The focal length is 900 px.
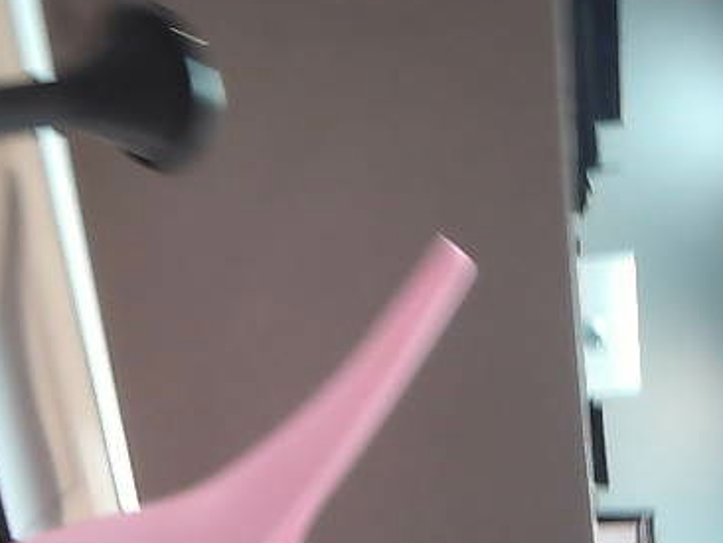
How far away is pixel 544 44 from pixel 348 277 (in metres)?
0.18

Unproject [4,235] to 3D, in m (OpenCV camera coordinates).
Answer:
(-0.226, -0.023, 0.555)

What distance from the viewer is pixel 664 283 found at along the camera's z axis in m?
4.05

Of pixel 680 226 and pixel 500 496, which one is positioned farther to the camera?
pixel 680 226

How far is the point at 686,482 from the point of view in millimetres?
4063

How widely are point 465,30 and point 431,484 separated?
0.927 ft

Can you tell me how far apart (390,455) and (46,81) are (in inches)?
15.18

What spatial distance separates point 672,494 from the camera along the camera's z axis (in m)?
4.08

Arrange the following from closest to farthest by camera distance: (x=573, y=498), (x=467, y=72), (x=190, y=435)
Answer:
(x=467, y=72) → (x=573, y=498) → (x=190, y=435)

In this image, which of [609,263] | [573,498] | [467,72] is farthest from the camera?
[609,263]

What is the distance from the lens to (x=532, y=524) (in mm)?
577

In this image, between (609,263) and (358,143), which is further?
(609,263)

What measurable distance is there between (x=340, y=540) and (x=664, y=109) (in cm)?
373.9

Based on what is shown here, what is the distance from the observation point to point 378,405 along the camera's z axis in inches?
15.90

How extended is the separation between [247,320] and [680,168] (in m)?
3.73

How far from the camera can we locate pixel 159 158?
0.28m

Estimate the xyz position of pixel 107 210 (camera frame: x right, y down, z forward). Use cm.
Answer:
(-17.2, -4.2, 60.1)

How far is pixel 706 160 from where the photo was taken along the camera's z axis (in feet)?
13.07

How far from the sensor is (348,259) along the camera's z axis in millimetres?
564

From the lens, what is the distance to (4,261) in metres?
0.55

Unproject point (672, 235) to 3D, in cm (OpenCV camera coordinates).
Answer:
(133.3, -14.9, 402.9)

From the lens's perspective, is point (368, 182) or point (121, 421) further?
point (121, 421)

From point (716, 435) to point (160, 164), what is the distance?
13.584 feet
